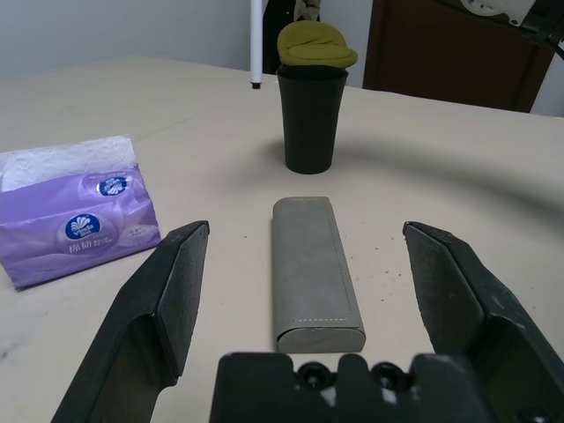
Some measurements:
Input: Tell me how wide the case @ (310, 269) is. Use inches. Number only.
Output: 2.3
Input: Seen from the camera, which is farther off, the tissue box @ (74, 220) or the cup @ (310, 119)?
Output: cup
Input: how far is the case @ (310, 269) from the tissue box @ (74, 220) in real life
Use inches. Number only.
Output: 7.4
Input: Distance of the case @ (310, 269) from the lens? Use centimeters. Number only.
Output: 25.9
